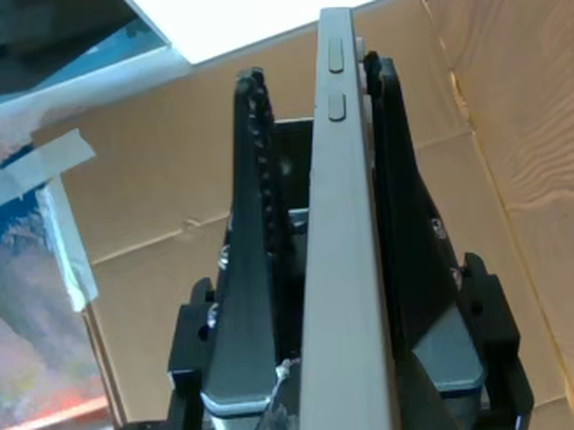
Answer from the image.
Input: camera to the surface at (390, 216) distance pls
Output: approx. 12.0 cm
Input: camera to the surface at (208, 169) distance pls
Output: approx. 79.5 cm
Input: camera to the surface at (186, 176) distance pls
Output: approx. 80.0 cm
Input: camera to the surface at (437, 127) distance pls
Output: approx. 75.9 cm
Input: camera to the surface at (32, 292) distance pls
Output: approx. 83.0 cm
